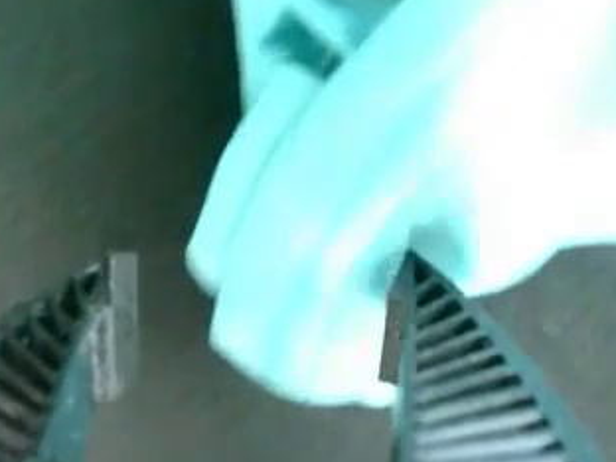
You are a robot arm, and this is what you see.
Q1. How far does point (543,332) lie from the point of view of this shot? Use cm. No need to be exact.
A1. ~16 centimetres

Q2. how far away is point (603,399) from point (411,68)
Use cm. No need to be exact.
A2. ~8 centimetres

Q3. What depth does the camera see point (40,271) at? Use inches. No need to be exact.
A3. ~6 inches

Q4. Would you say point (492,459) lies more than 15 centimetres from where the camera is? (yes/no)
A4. no

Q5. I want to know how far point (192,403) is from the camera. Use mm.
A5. ~165 millimetres

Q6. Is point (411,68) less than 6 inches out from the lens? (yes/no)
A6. yes

